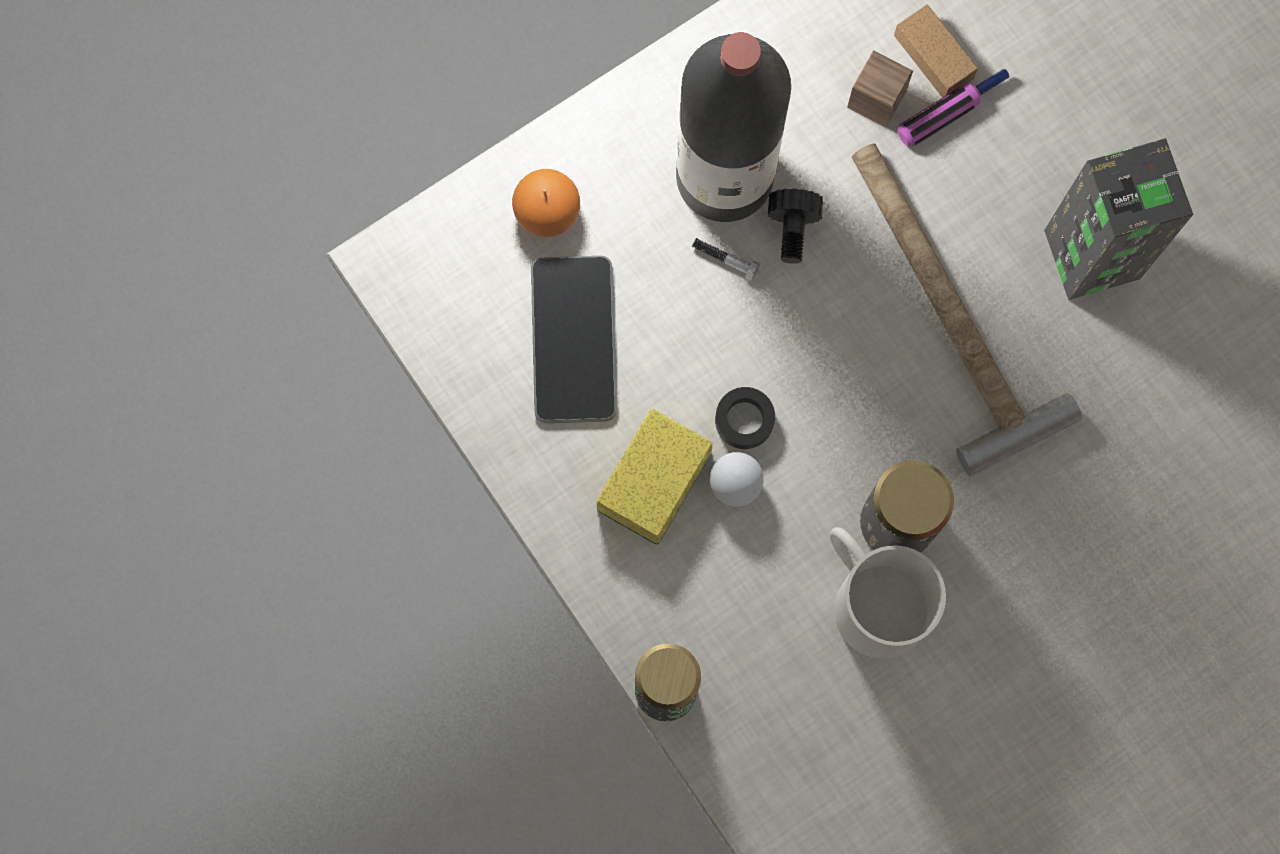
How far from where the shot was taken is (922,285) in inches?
80.10

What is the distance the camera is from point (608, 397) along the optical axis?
202.0 cm

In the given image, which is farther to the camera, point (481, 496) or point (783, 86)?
point (481, 496)

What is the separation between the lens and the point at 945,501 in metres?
1.887

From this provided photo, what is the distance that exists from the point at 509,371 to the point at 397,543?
3.041 ft

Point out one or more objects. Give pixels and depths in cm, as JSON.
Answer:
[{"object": "bolt", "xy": [794, 218], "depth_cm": 202.7}, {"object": "screwdriver", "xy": [946, 110], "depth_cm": 205.8}]

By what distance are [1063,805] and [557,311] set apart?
2.001 ft

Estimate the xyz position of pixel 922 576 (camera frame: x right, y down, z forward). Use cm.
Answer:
(23.9, 12.6, 195.1)

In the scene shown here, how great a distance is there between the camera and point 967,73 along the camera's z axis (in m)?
2.060

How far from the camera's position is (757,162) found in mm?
1909

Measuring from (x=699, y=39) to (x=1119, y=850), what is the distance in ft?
2.642

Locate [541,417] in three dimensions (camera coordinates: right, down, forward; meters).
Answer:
(-0.086, -0.008, 2.016)

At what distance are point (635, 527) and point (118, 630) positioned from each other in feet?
3.742

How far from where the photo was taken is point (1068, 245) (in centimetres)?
199.4

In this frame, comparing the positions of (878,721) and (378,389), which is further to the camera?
(378,389)

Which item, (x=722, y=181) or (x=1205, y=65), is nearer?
(x=722, y=181)

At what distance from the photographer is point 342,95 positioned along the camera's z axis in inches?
119.55

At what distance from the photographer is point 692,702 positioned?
1897 mm
